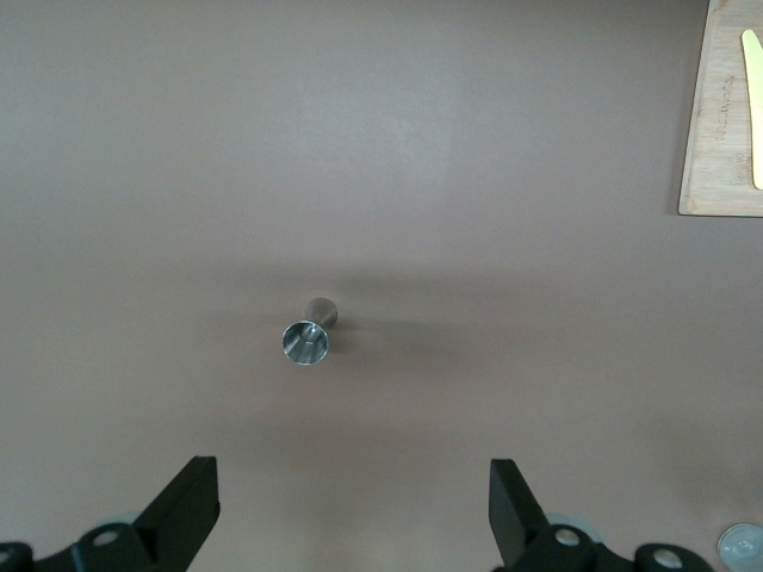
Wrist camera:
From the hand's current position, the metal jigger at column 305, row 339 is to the left.
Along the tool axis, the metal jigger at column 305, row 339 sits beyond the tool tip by thirty-two centimetres.
